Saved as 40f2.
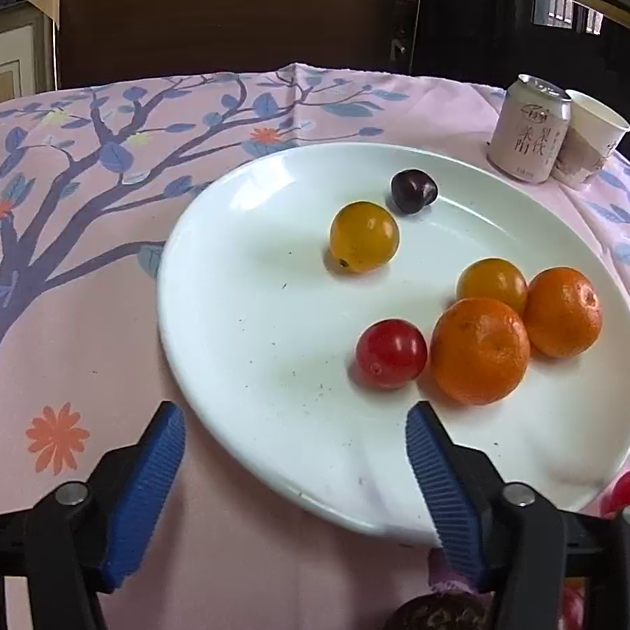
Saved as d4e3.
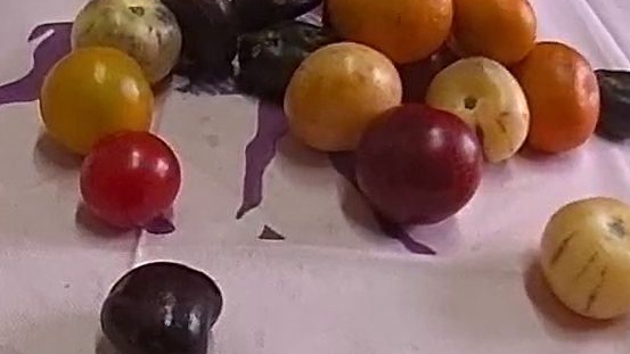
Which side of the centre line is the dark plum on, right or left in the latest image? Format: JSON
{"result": "left"}
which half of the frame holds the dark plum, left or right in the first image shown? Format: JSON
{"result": "right"}
